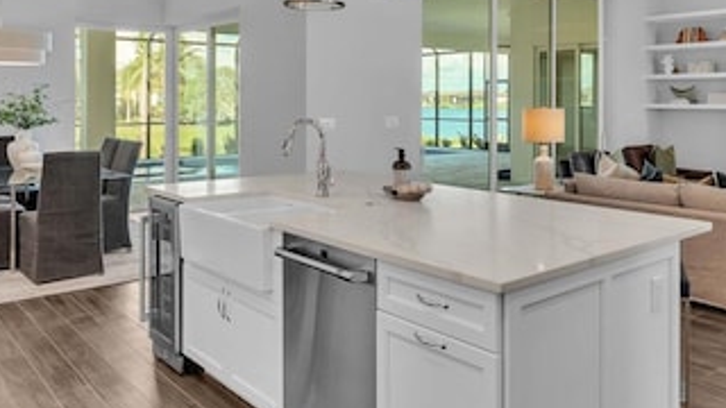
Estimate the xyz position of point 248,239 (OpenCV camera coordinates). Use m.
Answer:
(-0.43, 0.13, 2.83)

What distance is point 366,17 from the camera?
5663 millimetres

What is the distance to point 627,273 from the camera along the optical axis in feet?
6.98

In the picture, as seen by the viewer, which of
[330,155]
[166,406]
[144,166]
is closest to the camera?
[166,406]

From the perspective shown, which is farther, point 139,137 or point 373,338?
point 139,137

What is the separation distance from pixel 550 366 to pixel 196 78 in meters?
6.66

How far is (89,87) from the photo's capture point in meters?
8.30

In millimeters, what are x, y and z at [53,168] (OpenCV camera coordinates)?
(-2108, -270, 5172)

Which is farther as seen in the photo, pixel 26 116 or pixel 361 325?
pixel 26 116

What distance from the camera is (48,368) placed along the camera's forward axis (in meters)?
3.81

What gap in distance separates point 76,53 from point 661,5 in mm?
7139

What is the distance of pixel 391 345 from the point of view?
2.17 meters

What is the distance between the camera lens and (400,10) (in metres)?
5.84

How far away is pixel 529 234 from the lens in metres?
2.29

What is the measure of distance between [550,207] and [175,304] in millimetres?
1865

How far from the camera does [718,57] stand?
8295mm

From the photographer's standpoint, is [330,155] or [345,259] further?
[330,155]

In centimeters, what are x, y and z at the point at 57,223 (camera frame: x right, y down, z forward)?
(-213, 11, 536)

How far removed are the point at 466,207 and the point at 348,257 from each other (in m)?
0.76

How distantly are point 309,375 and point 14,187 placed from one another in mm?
3854

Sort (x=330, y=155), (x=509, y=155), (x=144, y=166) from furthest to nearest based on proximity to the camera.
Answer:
(x=144, y=166) → (x=509, y=155) → (x=330, y=155)

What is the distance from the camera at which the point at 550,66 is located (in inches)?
300

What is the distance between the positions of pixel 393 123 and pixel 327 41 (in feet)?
3.08
